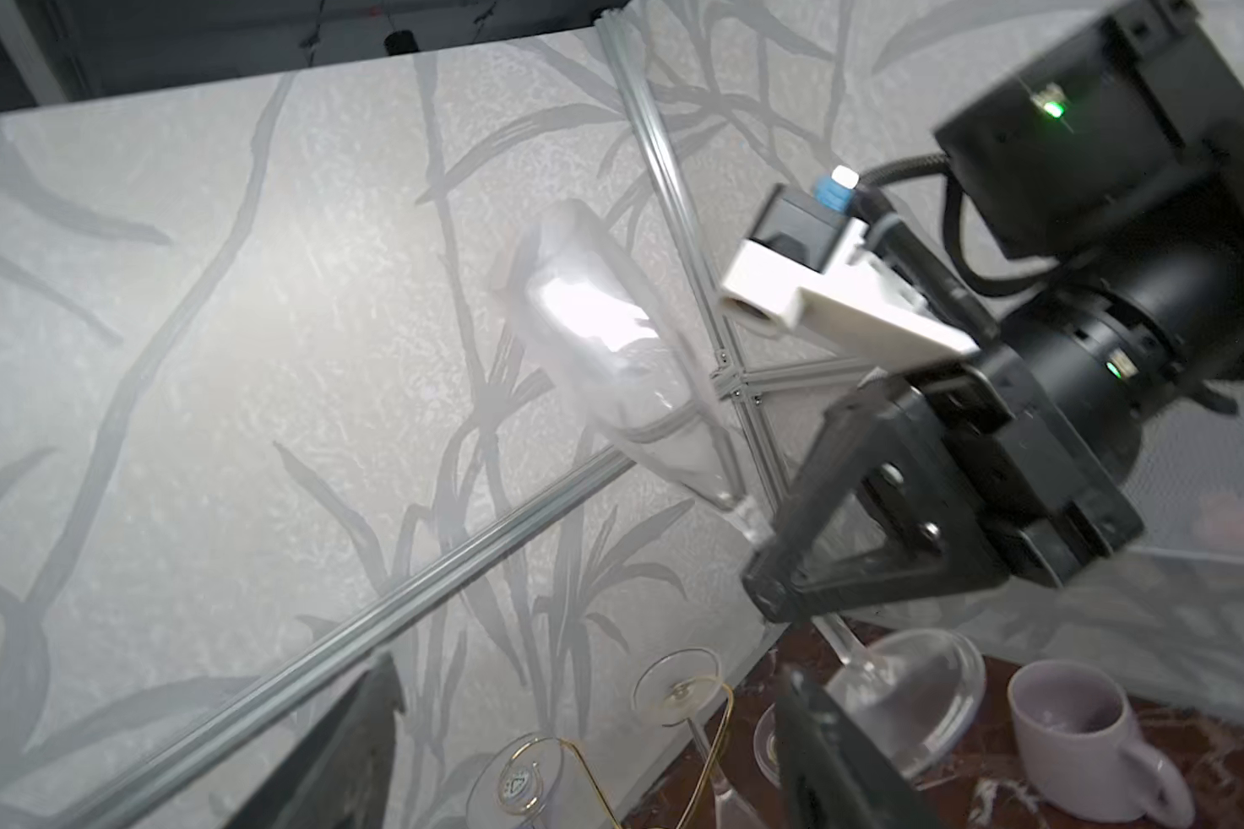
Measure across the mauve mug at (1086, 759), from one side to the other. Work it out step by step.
Physical size ≈ 10.8 cm
Opposite edges: (1039, 792), (1138, 724)
Apparent size = √((1138 - 1039)² + (792 - 724)²) = 120 px
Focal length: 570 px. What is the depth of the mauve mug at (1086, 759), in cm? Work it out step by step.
Distance from the camera = focal length × physical size / apparent size = 570 × 10.8 / 120 = 51.3 cm
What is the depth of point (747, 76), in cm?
75.7
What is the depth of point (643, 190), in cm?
90.4
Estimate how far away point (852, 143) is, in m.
0.690
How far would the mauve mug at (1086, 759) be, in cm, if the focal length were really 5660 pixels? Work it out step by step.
Distance from the camera = focal length × physical size / apparent size = 5660 × 10.8 / 120 = 509.4 cm
